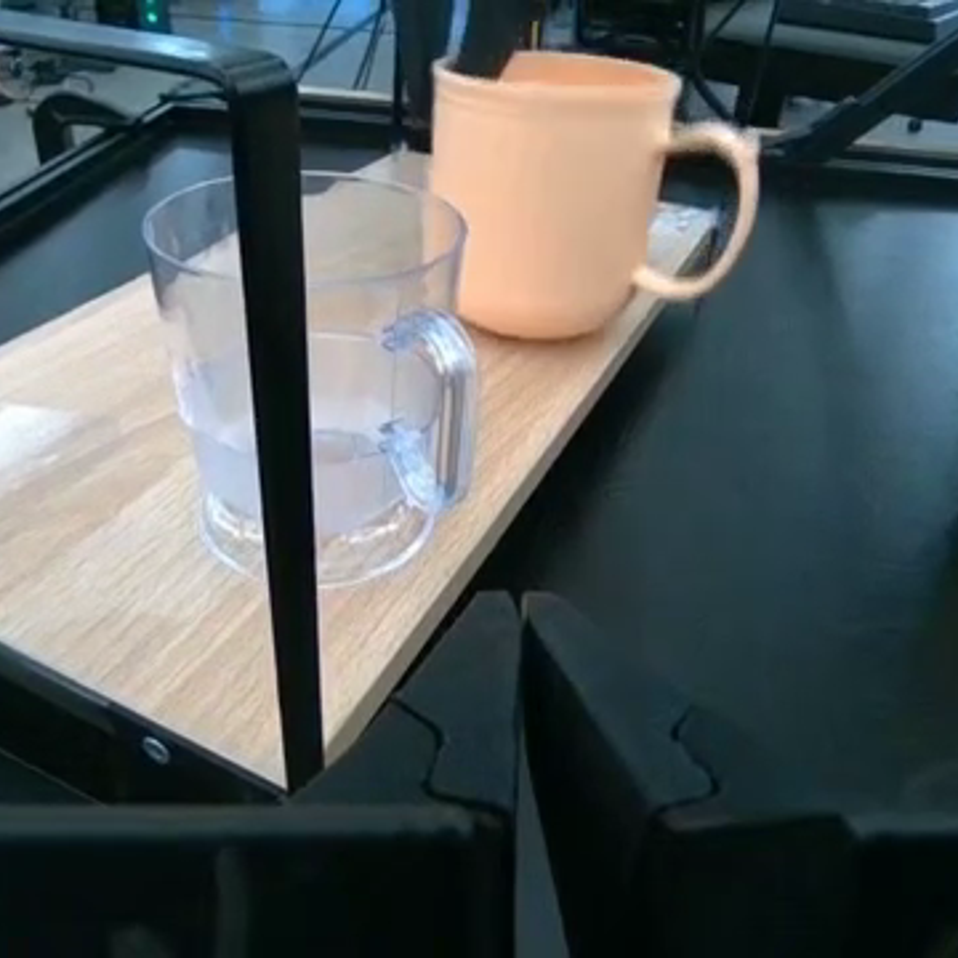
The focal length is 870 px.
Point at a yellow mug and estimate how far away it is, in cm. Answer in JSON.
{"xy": [554, 137], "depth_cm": 26.5}
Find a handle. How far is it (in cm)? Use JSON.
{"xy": [429, 453], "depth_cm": 18.4}
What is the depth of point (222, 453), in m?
0.197
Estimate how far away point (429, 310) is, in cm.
17.7
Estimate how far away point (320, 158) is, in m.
0.654
